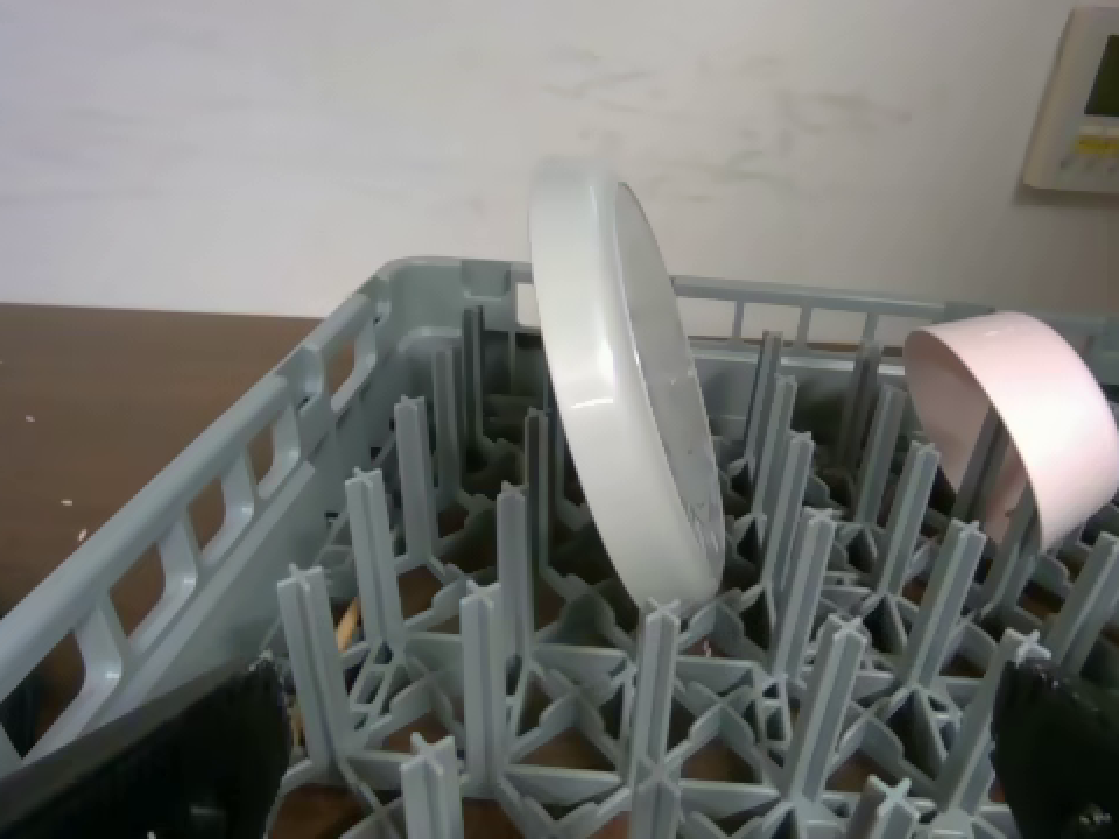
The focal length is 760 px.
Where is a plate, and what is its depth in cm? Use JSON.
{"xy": [630, 383], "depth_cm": 22.3}
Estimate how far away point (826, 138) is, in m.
0.560
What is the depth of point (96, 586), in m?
0.205
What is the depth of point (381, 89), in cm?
52.9
